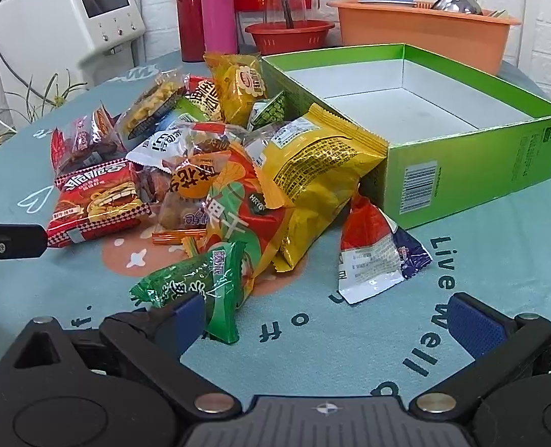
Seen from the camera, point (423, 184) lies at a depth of 23.3 centimetres.
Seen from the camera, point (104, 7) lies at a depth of 74.1 centimetres.
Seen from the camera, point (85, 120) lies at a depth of 36.5 centimetres.
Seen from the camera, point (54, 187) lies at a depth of 35.7 centimetres.
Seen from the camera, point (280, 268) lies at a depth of 22.6 centimetres.
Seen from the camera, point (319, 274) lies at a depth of 22.9 centimetres.
